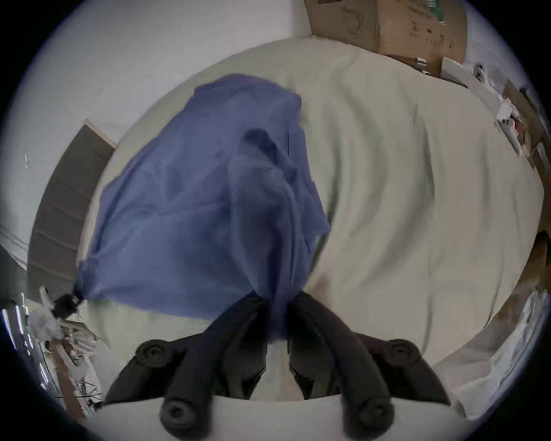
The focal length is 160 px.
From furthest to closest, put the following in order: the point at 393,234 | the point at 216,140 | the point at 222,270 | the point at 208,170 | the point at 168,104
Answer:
1. the point at 168,104
2. the point at 216,140
3. the point at 208,170
4. the point at 222,270
5. the point at 393,234

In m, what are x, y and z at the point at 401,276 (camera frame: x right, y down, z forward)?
(0.093, 0.041, 0.092)

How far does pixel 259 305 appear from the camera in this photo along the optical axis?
81 mm

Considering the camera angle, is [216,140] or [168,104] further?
[168,104]

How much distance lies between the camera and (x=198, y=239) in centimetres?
14.3

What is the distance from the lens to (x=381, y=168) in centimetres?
12.3

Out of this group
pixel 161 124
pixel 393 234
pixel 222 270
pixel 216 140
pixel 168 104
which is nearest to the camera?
pixel 393 234

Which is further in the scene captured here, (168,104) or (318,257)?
(168,104)

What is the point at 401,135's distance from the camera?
0.417 ft

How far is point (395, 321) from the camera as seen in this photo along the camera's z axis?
0.272ft

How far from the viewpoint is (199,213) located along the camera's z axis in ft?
0.491

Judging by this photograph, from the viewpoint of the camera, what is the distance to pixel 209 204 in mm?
152

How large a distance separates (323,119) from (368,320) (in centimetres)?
20.3

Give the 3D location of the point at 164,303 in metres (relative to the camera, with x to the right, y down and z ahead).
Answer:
(-0.121, 0.090, 0.136)

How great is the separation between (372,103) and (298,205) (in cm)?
18.2

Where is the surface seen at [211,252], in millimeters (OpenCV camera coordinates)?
(-57, 28, 137)

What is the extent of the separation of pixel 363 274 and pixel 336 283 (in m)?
0.021

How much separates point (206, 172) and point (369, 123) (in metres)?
0.195

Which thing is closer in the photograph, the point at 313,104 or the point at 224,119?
the point at 313,104

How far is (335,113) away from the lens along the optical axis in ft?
0.526

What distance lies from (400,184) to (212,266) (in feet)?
0.591

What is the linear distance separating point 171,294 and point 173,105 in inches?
23.21

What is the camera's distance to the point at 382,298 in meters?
0.092
